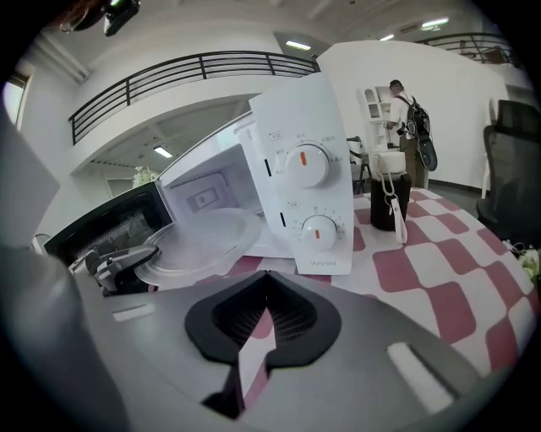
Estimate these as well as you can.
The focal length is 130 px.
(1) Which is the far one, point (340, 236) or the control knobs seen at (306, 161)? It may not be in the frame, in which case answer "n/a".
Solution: Point (340, 236)
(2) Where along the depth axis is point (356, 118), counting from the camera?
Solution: Approximately 198.3 centimeters
